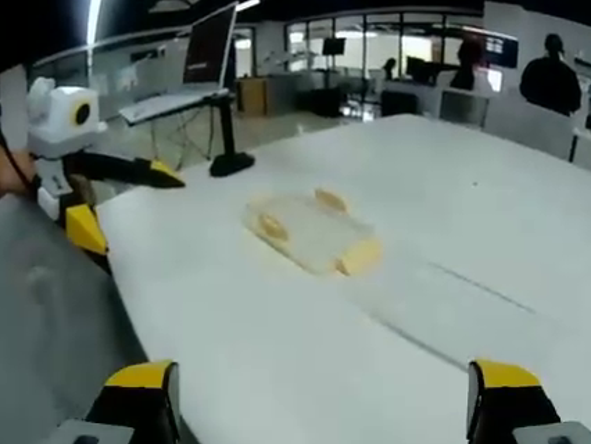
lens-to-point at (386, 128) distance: 91.2 centimetres
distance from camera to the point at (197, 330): 24.5 centimetres
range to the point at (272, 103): 485.6 centimetres
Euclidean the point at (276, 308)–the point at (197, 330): 7.8 centimetres
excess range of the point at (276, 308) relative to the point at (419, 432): 11.6 centimetres
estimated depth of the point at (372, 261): 31.9 centimetres
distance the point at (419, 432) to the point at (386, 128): 91.5 centimetres
